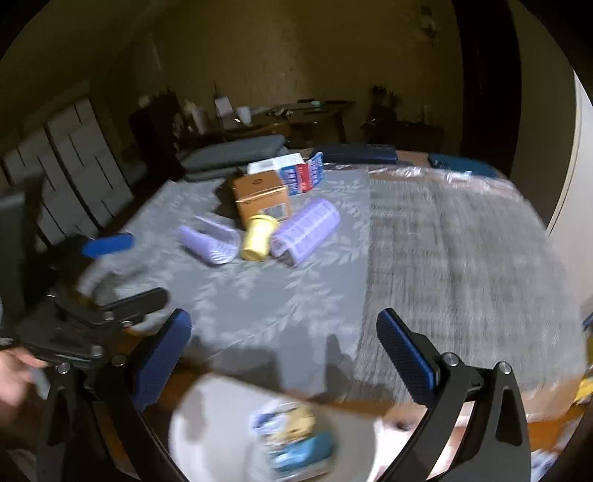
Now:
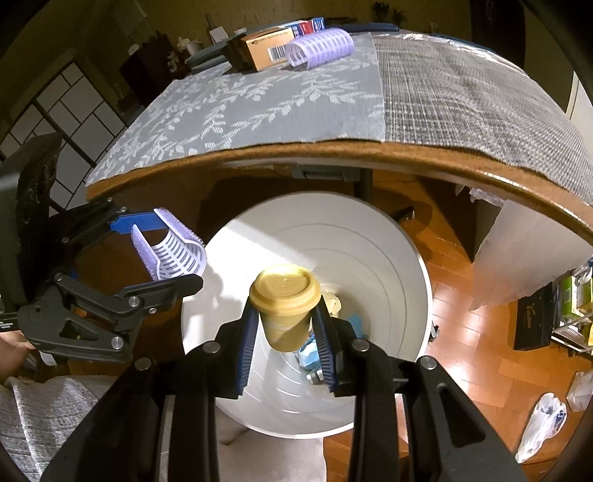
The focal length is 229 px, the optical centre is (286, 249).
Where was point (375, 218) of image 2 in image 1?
hidden
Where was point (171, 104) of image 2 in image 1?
[164, 232]
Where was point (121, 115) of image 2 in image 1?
[121, 166]
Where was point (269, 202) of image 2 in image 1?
hidden
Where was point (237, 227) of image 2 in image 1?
hidden
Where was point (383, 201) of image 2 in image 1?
hidden
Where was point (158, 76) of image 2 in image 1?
[163, 137]
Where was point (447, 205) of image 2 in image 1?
hidden
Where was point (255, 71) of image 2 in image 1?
[246, 225]
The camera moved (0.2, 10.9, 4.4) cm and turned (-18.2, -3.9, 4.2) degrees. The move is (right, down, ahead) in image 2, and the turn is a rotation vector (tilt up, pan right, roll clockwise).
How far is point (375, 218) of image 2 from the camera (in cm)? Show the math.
Same point in image 1: hidden, so can't triangulate
Depth ≈ 23.1 cm
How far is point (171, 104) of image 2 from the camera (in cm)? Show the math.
Same point in image 1: (164, 232)
Lens distortion: too large to triangulate
Depth ≈ 26.7 cm
